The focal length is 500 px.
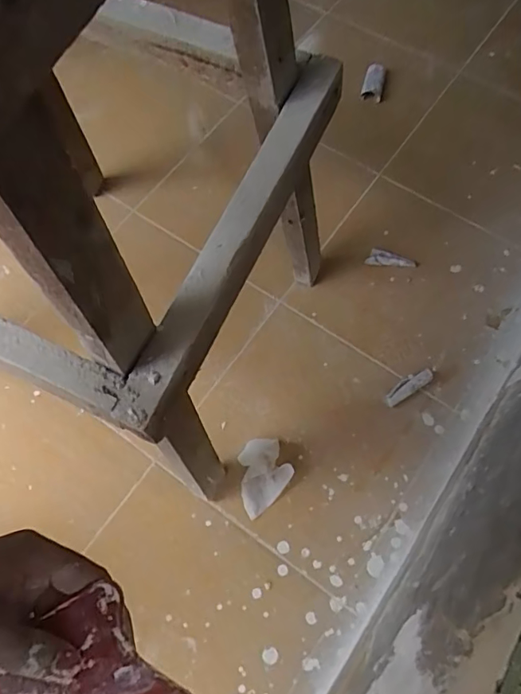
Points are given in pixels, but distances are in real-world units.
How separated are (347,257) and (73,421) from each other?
2.096 ft

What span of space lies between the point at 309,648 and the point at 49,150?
80.8cm

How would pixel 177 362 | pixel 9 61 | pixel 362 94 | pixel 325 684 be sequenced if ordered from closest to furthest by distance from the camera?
pixel 9 61, pixel 177 362, pixel 325 684, pixel 362 94

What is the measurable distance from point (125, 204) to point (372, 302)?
57.9 cm

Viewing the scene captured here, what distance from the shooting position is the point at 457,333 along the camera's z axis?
3.265 ft

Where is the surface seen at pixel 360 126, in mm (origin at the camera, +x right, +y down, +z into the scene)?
(249, -548, 1256)

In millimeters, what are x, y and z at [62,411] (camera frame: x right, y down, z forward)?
(-374, 123, 955)

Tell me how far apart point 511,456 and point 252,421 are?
44.2cm

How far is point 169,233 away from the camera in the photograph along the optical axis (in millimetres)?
1190

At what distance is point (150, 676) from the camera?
0.867ft

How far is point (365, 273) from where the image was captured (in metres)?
1.051

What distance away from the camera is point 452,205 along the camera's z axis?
3.642 ft

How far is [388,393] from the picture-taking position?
3.112 feet

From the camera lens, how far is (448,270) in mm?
1054

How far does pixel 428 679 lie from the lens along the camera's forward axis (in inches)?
19.65

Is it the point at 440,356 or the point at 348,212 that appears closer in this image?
the point at 440,356

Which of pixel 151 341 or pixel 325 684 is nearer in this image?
pixel 151 341

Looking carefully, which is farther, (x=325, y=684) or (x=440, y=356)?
(x=440, y=356)

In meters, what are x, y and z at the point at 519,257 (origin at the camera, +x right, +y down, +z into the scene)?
(0.539, -0.187, 1.054)

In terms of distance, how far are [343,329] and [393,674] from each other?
1.927 feet

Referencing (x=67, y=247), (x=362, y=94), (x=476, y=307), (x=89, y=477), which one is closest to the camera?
(x=67, y=247)

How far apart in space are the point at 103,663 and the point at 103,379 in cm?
25.8

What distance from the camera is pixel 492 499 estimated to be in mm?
656
